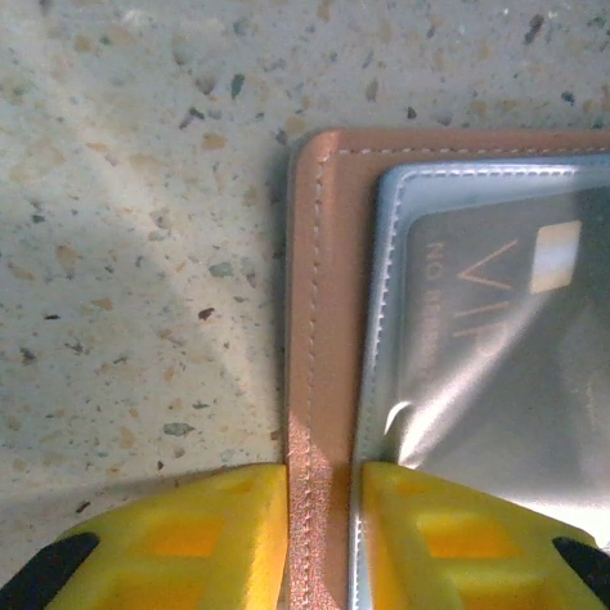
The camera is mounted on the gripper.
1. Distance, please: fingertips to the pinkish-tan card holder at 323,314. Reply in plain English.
The distance separating the pinkish-tan card holder at 323,314 from the fingertips is 0.037 metres.
